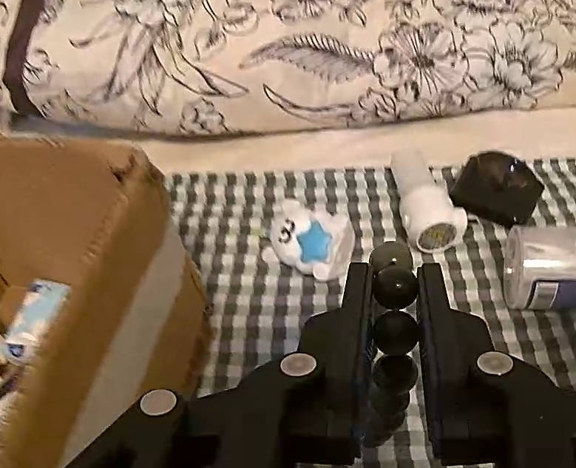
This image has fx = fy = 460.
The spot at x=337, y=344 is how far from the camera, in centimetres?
Somewhere near 9.1cm.
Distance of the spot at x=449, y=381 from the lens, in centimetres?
7.7cm from the camera.
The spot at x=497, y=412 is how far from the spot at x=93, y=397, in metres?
About 0.153m.
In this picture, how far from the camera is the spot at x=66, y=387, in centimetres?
14.9cm, roughly.
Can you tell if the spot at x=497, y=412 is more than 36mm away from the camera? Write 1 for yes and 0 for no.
1
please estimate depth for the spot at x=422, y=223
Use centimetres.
The spot at x=422, y=223 sits about 33.6cm away.
